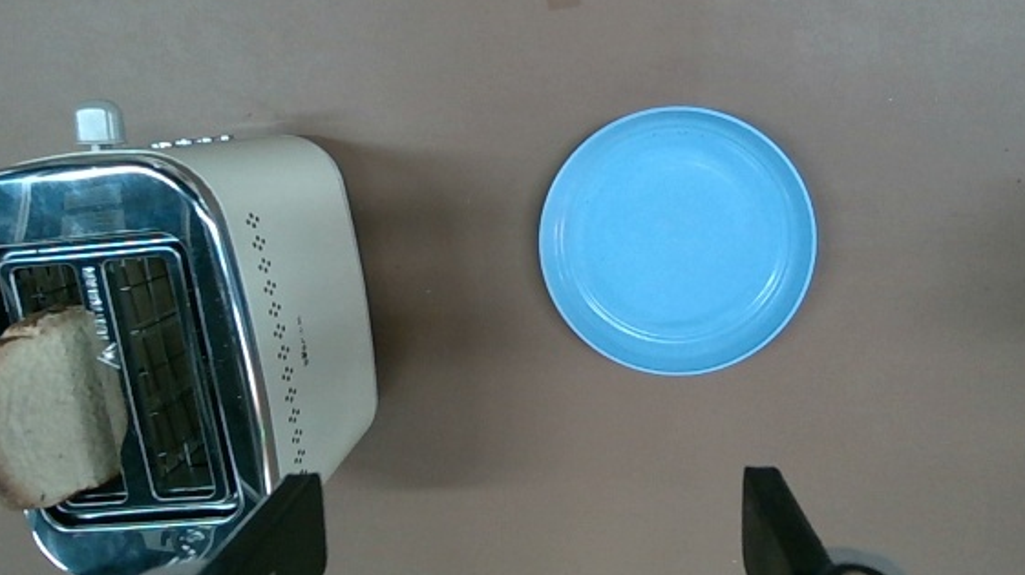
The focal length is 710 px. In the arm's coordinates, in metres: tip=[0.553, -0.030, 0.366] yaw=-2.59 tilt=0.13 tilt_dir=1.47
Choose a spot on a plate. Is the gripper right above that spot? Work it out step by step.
Plate: at (676, 218)
Going straight down, the gripper lands at: (607, 207)
Offset right in the image ≈ 0.051 m
Offset up in the image ≈ -0.009 m
Image right, in the arm's axes = (cos(yaw), sin(yaw)) = (cos(-2.59), sin(-2.59)) = (-0.852, -0.524)
Image up, in the arm's axes = (-sin(yaw), cos(yaw)) = (0.524, -0.852)
Move = offset right · image right + offset up · image up = 0.051 · (-0.852, -0.524) + (-0.009) · (0.524, -0.852) = (-0.048, -0.019) m
Goal = tip + move = (0.553, -0.030) + (-0.048, -0.019) = (0.505, -0.049) m
Length of the move = √((-0.048)² + (-0.019)²) = 0.052 m
Lined up (within 0.02 m)? 0.052 ≥ 0.02, so no
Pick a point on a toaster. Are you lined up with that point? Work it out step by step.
Toaster: at (205, 250)
Going straight down, the gripper lands at: (607, 207)
Offset right in the image ≈ -0.203 m
Offset up in the image ≈ 0.008 m (measured in the arm's xy plane; from this camera angle, the point appears below the landing spot)
Image right, in the arm's axes = (cos(yaw), sin(yaw)) = (cos(-2.59), sin(-2.59)) = (-0.852, -0.524)
Image up, in the arm's axes = (-sin(yaw), cos(yaw)) = (0.524, -0.852)
Move = offset right · image right + offset up · image up = -0.203 · (-0.852, -0.524) + 0.008 · (0.524, -0.852) = (0.177, 0.100) m
Goal = tip + move = (0.553, -0.030) + (0.177, 0.100) = (0.730, 0.070) m
Length of the move = √(0.177² + 0.100²) = 0.203 m
Lined up (within 0.02 m)? 0.203 ≥ 0.02, so no
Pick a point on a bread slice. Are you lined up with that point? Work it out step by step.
Bread slice: at (59, 406)
Going straight down, the gripper lands at: (607, 207)
Offset right in the image ≈ -0.287 m
Offset up in the image ≈ -0.073 m
Image right, in the arm's axes = (cos(yaw), sin(yaw)) = (cos(-2.59), sin(-2.59)) = (-0.852, -0.524)
Image up, in the arm's axes = (-sin(yaw), cos(yaw)) = (0.524, -0.852)
Move = offset right · image right + offset up · image up = -0.287 · (-0.852, -0.524) + (-0.073) · (0.524, -0.852) = (0.206, 0.213) m
Goal = tip + move = (0.553, -0.030) + (0.206, 0.213) = (0.759, 0.183) m
Length of the move = √(0.206² + 0.213²) = 0.296 m
Lined up (within 0.02 m)? 0.296 ≥ 0.02, so no
